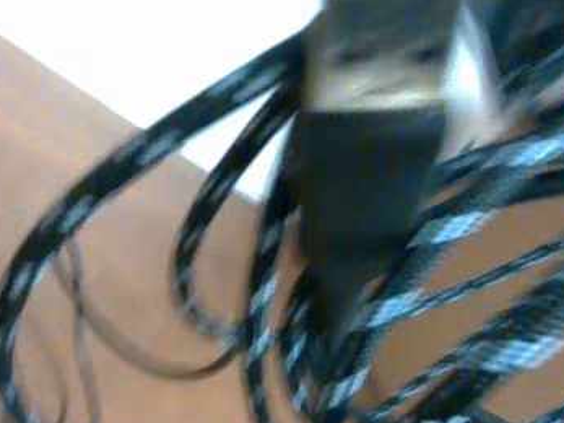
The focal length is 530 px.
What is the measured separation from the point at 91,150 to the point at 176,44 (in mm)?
164

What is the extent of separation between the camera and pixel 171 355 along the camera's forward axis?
1.375ft

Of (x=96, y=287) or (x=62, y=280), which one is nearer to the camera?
(x=62, y=280)

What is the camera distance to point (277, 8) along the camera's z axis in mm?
584

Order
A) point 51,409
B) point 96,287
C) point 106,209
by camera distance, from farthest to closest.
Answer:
point 106,209 → point 96,287 → point 51,409

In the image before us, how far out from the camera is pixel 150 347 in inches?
15.78

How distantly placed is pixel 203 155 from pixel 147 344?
381mm

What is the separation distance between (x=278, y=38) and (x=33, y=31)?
269mm

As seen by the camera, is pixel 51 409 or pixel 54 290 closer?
pixel 51 409

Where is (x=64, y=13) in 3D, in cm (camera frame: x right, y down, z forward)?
(-20.8, -19.0, 48.8)

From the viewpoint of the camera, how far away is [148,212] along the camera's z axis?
51.4 centimetres

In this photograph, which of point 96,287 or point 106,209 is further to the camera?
point 106,209

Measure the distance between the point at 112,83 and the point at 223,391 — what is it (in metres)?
0.353

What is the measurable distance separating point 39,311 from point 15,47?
0.274 m

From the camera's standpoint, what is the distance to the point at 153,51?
565 millimetres

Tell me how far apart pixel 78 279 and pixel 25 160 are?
0.106 metres

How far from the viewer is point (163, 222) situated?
0.531m

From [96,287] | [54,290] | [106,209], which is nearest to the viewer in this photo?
[54,290]

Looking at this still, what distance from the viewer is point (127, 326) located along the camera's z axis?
15.36 inches

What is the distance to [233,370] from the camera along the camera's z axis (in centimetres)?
49.1

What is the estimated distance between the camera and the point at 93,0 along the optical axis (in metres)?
0.490

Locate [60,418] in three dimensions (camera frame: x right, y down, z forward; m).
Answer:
(-0.130, 0.123, 0.290)

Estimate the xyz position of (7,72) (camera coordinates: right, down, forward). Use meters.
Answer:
(-0.237, -0.121, 0.432)
